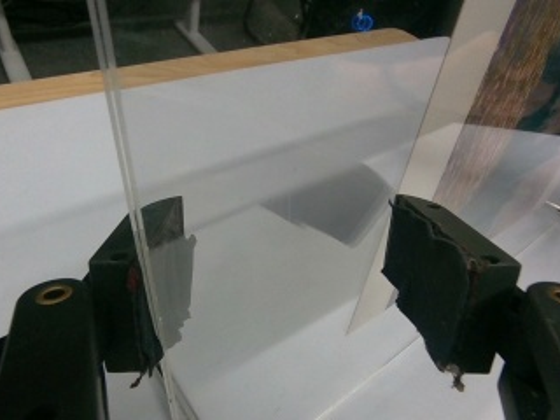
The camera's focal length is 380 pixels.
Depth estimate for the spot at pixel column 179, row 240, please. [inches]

Roughly 3 in

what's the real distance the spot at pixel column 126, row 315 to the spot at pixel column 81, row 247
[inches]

Roughly 6 in

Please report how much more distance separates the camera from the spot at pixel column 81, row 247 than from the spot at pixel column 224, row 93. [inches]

Roughly 5 in

